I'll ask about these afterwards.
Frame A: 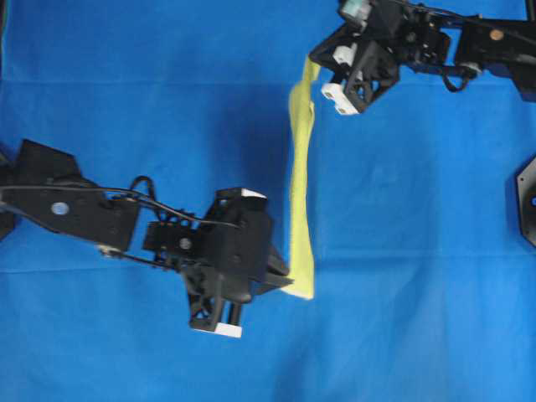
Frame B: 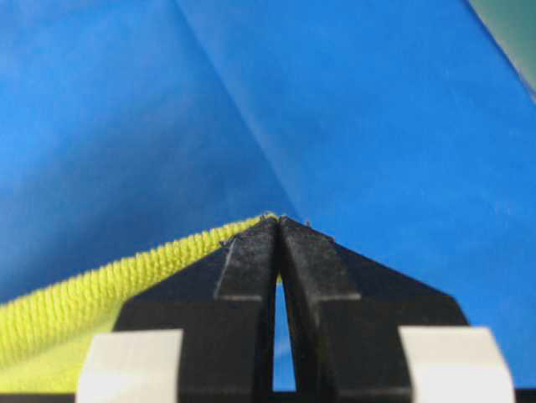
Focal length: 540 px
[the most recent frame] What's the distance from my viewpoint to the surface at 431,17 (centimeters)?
Approximately 36 centimetres.

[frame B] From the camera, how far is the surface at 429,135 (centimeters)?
Approximately 34 centimetres.

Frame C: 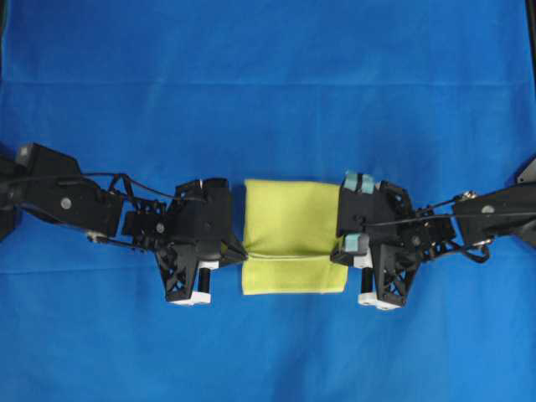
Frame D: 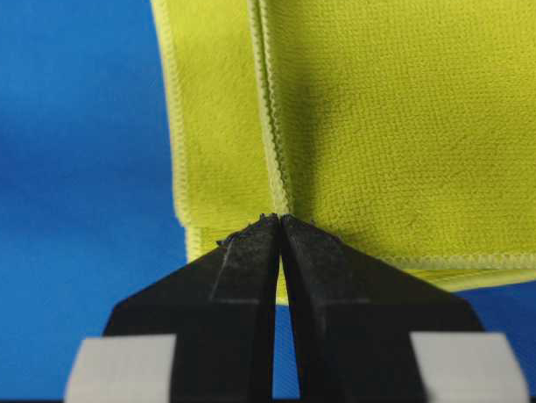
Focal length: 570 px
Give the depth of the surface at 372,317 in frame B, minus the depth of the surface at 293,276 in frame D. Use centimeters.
-4 centimetres.

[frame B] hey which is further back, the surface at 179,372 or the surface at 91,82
The surface at 91,82.

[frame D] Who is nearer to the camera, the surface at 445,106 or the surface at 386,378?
The surface at 386,378.

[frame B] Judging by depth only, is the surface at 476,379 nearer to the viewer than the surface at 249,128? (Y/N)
Y.

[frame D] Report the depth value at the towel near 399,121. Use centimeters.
Approximately 17 centimetres.

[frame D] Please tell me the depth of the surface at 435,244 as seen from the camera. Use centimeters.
Approximately 16 centimetres.

